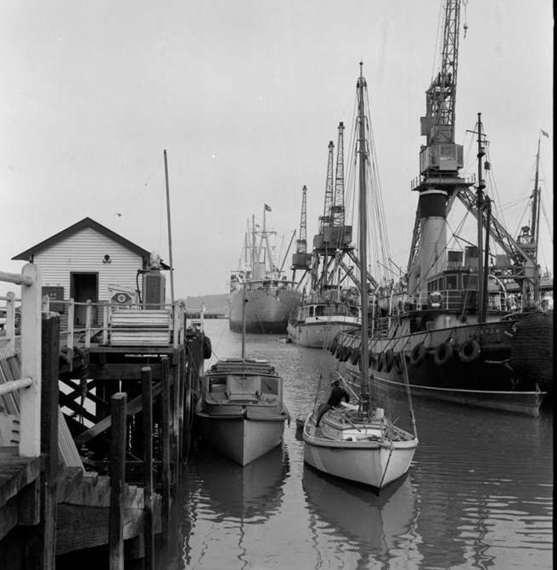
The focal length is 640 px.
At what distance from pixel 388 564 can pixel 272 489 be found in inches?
178

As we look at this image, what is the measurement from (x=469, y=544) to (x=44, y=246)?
50.2 feet

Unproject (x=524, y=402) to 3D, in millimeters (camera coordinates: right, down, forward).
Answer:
(9141, 4360, 24008)

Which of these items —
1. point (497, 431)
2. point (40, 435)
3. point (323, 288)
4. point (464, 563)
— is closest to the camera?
point (40, 435)

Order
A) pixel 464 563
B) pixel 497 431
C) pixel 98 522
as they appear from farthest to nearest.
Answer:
pixel 497 431 > pixel 464 563 > pixel 98 522

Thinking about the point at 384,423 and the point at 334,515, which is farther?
the point at 384,423

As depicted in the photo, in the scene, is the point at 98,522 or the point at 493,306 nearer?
the point at 98,522

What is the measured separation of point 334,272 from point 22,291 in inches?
2724

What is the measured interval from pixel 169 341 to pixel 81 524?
8705 mm

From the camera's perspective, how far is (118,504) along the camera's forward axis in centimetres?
681

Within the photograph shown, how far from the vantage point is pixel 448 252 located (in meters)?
38.6

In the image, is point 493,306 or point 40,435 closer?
point 40,435

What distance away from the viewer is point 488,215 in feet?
83.3

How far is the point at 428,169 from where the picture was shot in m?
39.8

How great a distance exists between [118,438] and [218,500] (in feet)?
19.0

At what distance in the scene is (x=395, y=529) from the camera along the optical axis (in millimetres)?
11801

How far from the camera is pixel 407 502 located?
13.3 m

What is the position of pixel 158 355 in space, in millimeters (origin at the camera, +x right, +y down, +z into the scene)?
(-2700, 1583, 14329)

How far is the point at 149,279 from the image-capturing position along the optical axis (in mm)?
18846

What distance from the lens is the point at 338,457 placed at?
13998 mm

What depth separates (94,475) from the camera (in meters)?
5.93

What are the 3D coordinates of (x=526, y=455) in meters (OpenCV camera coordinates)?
(6.79, 4.67, 17.64)

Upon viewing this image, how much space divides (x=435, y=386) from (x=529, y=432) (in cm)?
674
